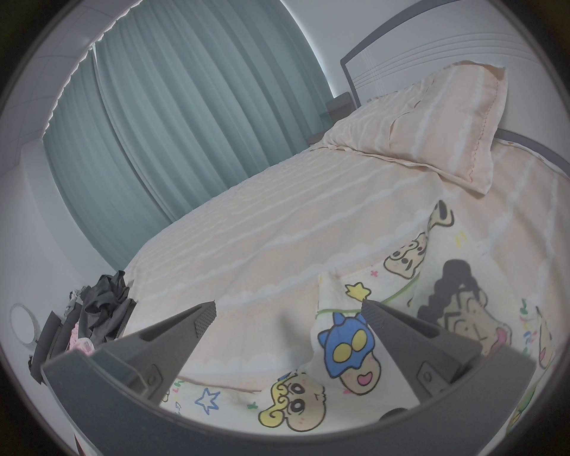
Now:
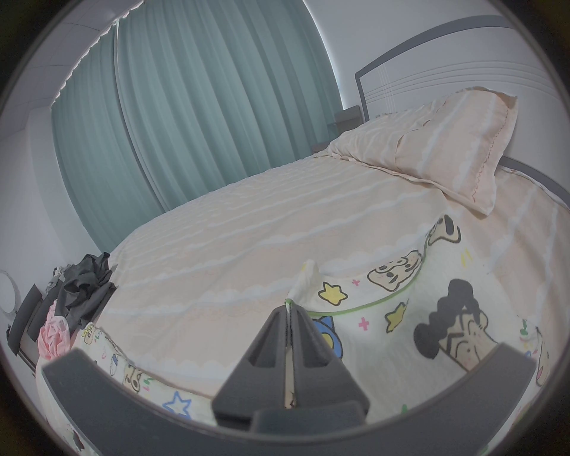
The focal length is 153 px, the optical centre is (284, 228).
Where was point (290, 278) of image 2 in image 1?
[298, 275]
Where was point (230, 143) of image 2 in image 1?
[226, 147]
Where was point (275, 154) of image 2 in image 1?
[271, 151]
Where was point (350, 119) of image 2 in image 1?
[342, 106]
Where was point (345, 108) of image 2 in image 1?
[335, 96]
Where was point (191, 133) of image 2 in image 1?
[187, 143]
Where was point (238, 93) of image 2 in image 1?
[227, 97]
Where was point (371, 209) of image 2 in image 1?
[369, 200]
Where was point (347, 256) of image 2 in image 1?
[349, 249]
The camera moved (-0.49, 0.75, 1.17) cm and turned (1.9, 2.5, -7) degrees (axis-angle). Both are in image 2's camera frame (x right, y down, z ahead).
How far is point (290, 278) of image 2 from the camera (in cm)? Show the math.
Same point in image 1: (298, 275)
Lens distortion: small
Corrected for the turn = (298, 275) rotated by (-1.9, -2.5, 7) degrees = (285, 281)
Disparity in x = 285 - 290 = -5 px, too small to triangulate
Estimated depth ≈ 14.9 cm
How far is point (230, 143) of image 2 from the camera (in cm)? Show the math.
Same point in image 1: (226, 147)
Lens distortion: too large to triangulate
Estimated depth ≈ 105.8 cm
